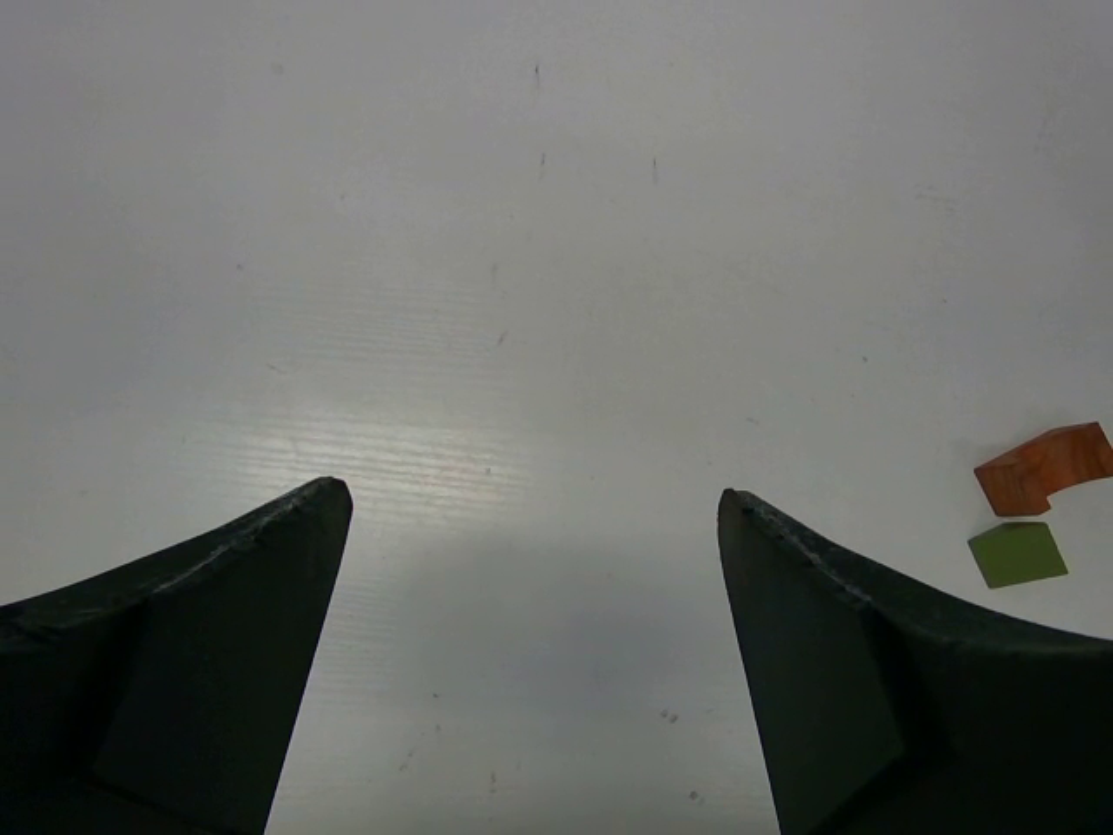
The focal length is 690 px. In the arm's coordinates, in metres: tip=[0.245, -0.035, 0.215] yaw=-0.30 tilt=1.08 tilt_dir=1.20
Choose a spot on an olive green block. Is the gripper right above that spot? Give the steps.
Olive green block: pixel (1018, 552)
Spot straight below the gripper: (491, 532)
Gap right in the picture ≈ 0.282 m
Gap up in the picture ≈ -0.007 m
Picture right, in the arm's axes = (cos(yaw), sin(yaw)) = (cos(-0.30), sin(-0.30)) = (0.955, -0.296)
Picture up, in the arm's axes = (-sin(yaw), cos(yaw)) = (0.296, 0.955)
Move = gap right * picture right + gap up * picture up = 0.282 * (0.955, -0.296) + (-0.007) * (0.296, 0.955) = (0.267, -0.090) m
Target = tip + move = (0.245, -0.035) + (0.267, -0.090) = (0.512, -0.125) m
Distance to move = sqrt(0.267^2 + (-0.090)^2) = 0.282 m
Lined up (within 0.02 m)? 0.282 >= 0.02, so no
